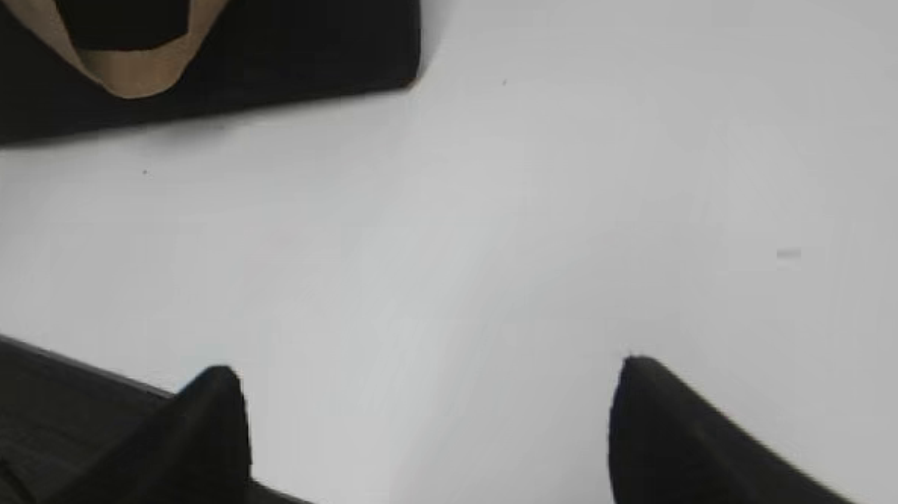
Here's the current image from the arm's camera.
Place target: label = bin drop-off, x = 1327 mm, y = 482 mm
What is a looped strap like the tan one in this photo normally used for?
Carrying or lifting something

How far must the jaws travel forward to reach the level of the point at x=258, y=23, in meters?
0.253

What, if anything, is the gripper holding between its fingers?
The gripper is holding nothing, as its fingers are apart with only the white surface visible between them.

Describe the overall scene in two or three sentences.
A mostly bare, pale white surface fills the view, with a few tiny dark specks and a small grey mark on it. A black item with a tan strap loop sits at the top left. Two dark gripper fingers reach in from the bottom edge, and a dark area fills the lower left corner.

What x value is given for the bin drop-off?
The x value given for the bin drop-off is 1327 mm.

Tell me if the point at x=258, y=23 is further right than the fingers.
no

